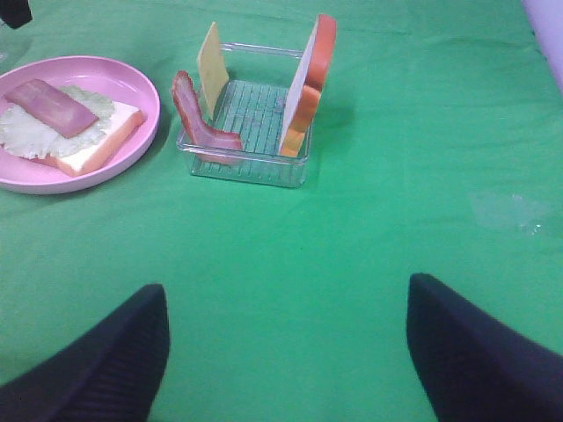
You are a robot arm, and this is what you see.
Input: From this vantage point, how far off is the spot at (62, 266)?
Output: 15.4 in
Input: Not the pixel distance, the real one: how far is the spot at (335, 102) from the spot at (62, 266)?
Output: 14.2 in
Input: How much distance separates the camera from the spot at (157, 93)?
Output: 19.8 in
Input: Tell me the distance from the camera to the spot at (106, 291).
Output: 14.9 in
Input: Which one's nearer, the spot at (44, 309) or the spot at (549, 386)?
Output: the spot at (549, 386)
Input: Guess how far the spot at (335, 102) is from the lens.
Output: 22.1 in
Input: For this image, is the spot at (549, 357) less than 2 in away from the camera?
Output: no
